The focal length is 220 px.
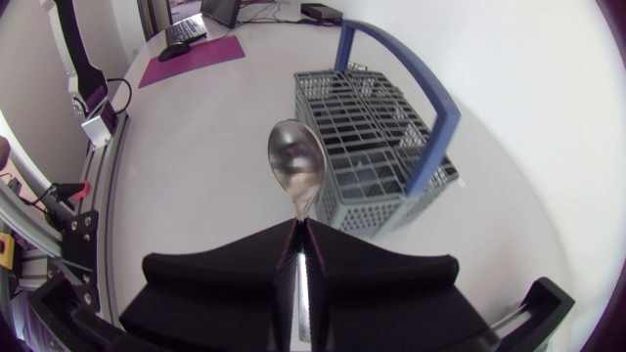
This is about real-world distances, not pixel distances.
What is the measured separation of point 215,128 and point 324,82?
0.225m

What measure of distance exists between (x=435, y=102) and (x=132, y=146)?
0.506 m

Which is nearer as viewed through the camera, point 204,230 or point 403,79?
point 204,230

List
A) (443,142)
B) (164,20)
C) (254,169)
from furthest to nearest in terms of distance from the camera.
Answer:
(164,20)
(254,169)
(443,142)

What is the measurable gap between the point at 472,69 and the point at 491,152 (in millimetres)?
245

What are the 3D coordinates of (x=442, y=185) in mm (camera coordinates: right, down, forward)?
(146, 22, 202)

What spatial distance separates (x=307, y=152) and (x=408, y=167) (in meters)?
0.144

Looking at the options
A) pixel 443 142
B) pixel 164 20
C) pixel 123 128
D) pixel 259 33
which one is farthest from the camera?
pixel 164 20

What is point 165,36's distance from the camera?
79.1 cm

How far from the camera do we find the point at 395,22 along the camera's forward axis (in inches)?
25.81

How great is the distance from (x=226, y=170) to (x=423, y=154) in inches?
11.15

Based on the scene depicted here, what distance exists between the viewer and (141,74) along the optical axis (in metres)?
0.559

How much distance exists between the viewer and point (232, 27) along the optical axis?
0.755 metres

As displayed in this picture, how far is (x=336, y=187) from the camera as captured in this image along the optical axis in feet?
0.626

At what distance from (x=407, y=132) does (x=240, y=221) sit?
9.56 inches

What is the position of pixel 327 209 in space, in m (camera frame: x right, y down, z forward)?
(0.025, 0.048, 0.233)

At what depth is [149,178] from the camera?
12.54 inches

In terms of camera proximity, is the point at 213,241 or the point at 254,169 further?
the point at 254,169

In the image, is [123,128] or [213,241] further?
[123,128]

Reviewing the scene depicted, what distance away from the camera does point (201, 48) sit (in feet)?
2.145

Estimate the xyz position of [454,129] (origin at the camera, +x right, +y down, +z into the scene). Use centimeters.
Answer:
(10.7, -2.5, 13.2)

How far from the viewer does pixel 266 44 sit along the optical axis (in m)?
0.667

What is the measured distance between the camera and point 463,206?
315 mm
